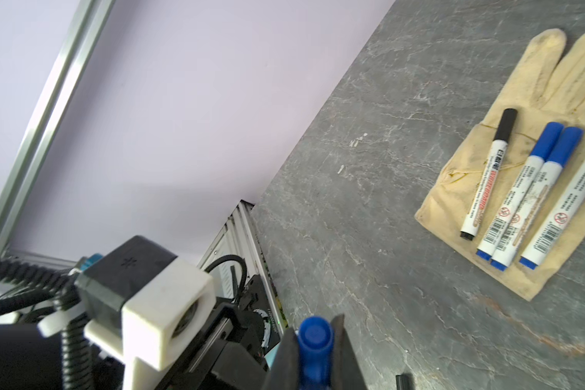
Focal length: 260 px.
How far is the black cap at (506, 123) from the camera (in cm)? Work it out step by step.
Actual size ≈ 3.4 cm
Opposite edges: (501, 139), (511, 108)
Size in the image = √((511 − 501)² + (139 − 108)²) = 33 px
Distance = focal length × actual size ÷ size in the image = 260 × 3.4 ÷ 33 = 26.8 cm
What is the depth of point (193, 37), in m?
0.46
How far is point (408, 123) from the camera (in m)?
0.39
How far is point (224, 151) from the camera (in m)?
0.59
